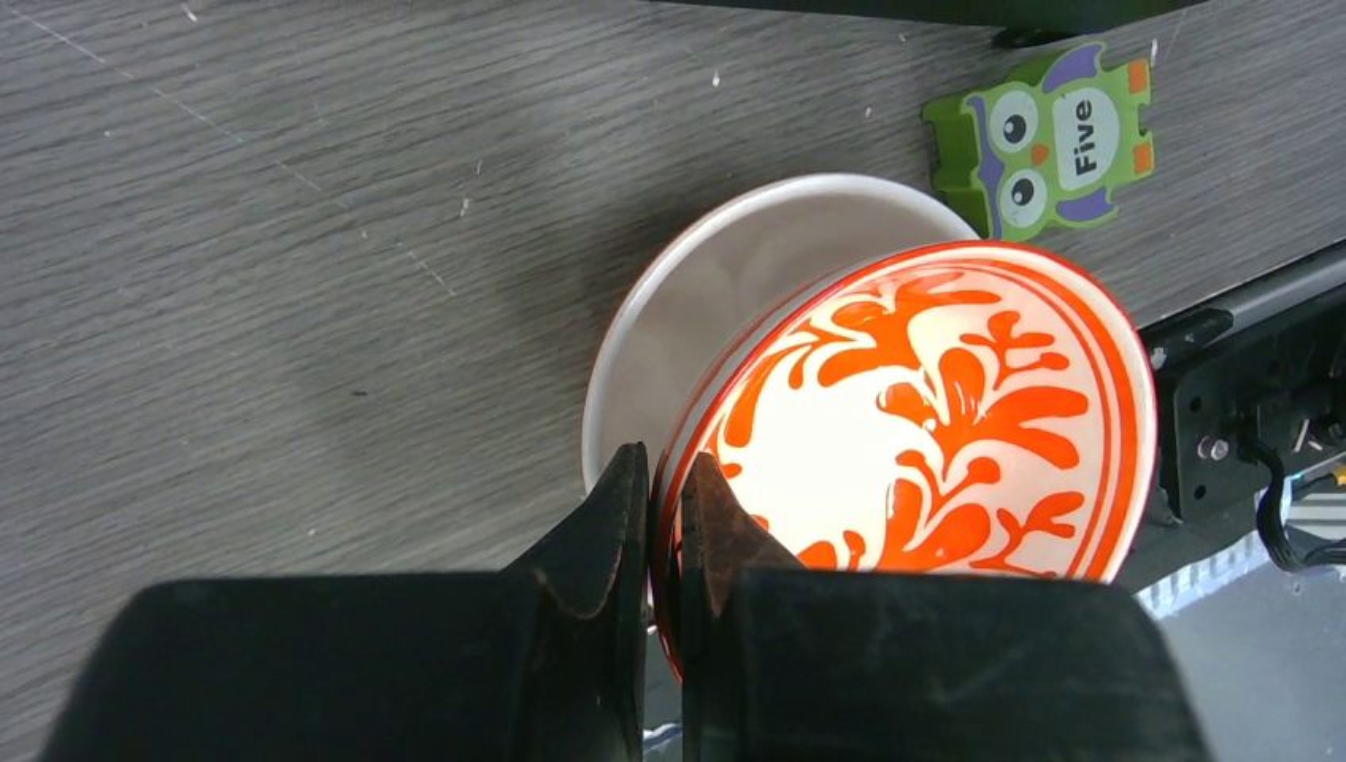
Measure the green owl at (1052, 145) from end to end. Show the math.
True span ≈ 6.8 cm
Opposite edges: (934, 181), (1139, 119)
Span in the image = √((1139 - 934)² + (181 - 119)²) = 214 px
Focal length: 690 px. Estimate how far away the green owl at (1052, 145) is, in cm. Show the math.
Depth = focal length × true span / span in the image = 690 × 6.8 / 214 = 21.9 cm
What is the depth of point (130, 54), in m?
0.153
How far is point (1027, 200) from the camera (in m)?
0.210
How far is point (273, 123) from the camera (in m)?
0.164
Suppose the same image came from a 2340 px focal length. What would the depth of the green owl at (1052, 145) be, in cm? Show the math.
Depth = focal length × true span / span in the image = 2340 × 6.8 / 214 = 74.4 cm
